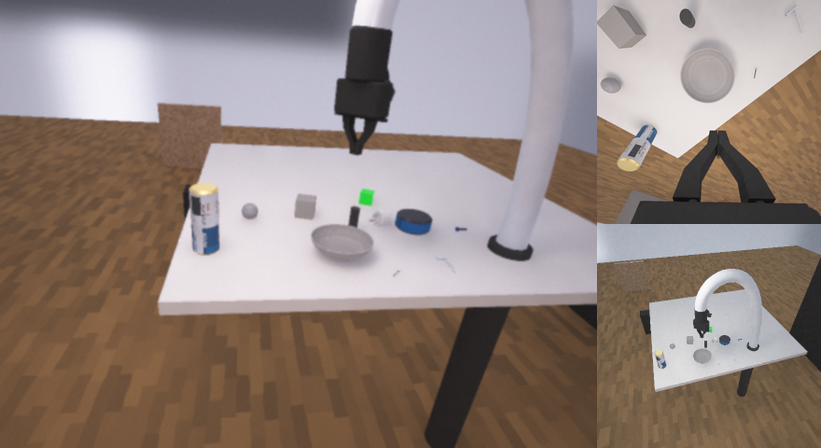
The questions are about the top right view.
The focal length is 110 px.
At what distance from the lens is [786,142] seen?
140.0 centimetres

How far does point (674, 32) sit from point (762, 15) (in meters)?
0.19

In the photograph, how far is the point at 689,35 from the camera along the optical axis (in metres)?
0.25

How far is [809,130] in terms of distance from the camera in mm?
1301

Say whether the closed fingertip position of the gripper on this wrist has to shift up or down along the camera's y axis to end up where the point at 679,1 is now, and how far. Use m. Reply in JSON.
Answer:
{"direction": "up", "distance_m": 0.243}

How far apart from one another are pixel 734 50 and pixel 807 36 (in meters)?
0.16

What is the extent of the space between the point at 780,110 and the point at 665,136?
114.9cm

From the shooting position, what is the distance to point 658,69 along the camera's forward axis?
0.954 feet

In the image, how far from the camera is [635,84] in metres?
0.31

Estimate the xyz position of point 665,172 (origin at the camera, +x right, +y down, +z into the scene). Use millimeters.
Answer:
(-640, 908, 1701)

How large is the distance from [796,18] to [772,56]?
0.255ft

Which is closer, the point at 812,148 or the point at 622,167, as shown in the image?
the point at 622,167

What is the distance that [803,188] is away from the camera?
204.7 cm

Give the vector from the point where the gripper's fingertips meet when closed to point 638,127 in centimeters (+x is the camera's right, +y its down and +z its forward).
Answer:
(-24.9, 2.8, 26.5)

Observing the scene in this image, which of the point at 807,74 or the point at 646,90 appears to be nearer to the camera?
the point at 646,90

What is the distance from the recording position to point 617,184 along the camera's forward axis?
1.84 metres

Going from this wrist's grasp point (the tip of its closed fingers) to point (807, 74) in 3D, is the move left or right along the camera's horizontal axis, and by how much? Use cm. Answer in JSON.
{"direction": "right", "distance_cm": 81.9}

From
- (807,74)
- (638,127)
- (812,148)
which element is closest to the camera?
(638,127)

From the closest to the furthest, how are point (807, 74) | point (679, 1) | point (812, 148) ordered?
point (679, 1) < point (807, 74) < point (812, 148)

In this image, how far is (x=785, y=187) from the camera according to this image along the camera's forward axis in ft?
6.62

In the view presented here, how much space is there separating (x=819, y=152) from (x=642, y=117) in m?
2.09

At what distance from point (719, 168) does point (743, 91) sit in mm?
1596

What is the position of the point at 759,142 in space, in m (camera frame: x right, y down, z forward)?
(0.616, 0.372, 1.391)

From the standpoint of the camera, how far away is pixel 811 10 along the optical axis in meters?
0.23

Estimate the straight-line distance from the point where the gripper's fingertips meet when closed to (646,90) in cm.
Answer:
28.2

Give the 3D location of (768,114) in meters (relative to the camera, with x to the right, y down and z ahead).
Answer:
(0.605, 0.027, 1.172)

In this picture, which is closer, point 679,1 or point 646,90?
point 679,1
